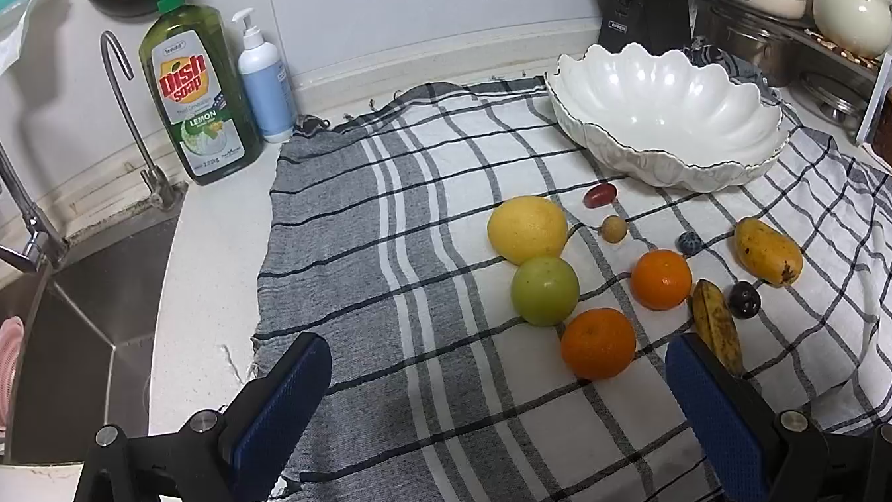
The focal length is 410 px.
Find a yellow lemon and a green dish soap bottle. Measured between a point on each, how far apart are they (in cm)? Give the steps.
Yellow lemon: at (527, 228), depth ≈ 29.4 cm
Green dish soap bottle: at (196, 87), depth ≈ 35.7 cm
Difference in the image plane ≈ 40.2 cm
Depth difference = 35.7 - 29.4 = 6.3 cm
Total distance = √(difference in the image plane² + depth difference²) = √(40.2² + 6.3²) = 40.7 cm
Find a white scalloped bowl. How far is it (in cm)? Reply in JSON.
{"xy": [666, 120], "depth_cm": 48.3}
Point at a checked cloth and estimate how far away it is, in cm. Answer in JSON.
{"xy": [464, 482], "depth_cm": 20.3}
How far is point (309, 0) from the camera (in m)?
0.455
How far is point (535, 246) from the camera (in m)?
0.293
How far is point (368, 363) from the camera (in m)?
0.264
